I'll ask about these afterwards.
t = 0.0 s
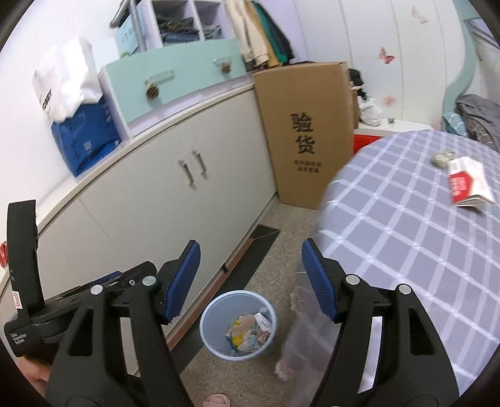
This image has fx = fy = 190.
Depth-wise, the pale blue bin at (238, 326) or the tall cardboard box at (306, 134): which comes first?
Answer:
The pale blue bin.
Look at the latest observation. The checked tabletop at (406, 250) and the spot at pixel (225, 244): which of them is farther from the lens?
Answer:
The spot at pixel (225, 244).
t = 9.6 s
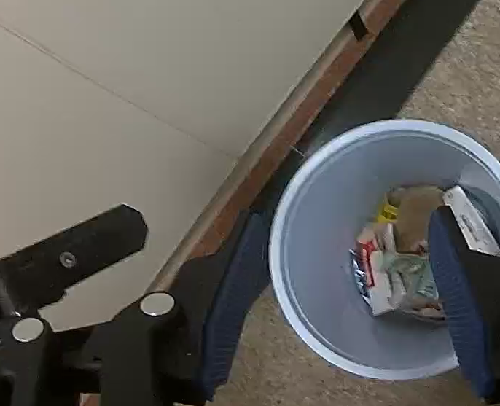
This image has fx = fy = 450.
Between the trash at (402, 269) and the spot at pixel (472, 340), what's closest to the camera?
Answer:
The spot at pixel (472, 340).
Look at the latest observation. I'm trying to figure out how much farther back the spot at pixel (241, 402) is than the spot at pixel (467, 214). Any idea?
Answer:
23.4 cm.
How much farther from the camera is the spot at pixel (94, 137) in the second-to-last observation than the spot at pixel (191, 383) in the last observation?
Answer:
39.7 cm.
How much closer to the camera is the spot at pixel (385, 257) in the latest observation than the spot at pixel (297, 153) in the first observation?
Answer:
42.1 cm.
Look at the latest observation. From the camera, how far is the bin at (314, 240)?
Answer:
51.5 cm.
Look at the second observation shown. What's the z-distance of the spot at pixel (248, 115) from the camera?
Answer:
65.7 cm.
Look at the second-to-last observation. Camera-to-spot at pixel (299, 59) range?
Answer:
116.0 cm.
